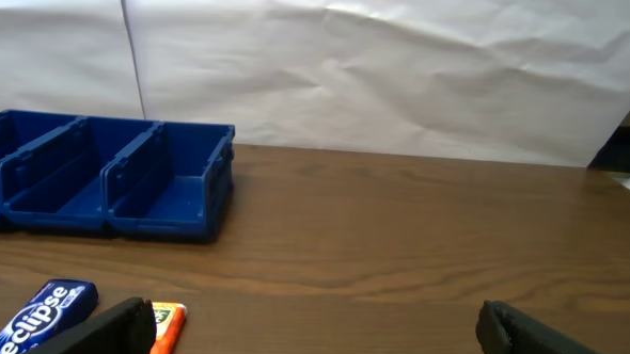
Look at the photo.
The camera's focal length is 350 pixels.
[request] In the direction the gripper is pointing, how far off is the blue gum pack at (38, 314)?
[a] 2.4 cm [b] 6.5 cm [c] 10.7 cm [d] 3.9 cm
[reply] [c]
[request] Move the jaws to point at the blue gum pack at (38, 314): how far each way?
[a] right: 21.0 cm, up: 12.5 cm [b] left: 21.0 cm, down: 12.5 cm [c] left: 21.0 cm, up: 12.5 cm [d] right: 21.0 cm, down: 12.5 cm
[reply] [b]
